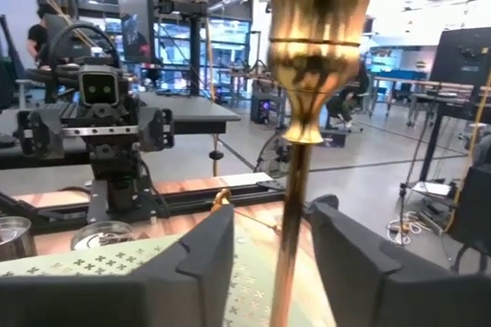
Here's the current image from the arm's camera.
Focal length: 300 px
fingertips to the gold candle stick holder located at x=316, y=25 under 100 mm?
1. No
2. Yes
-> 2
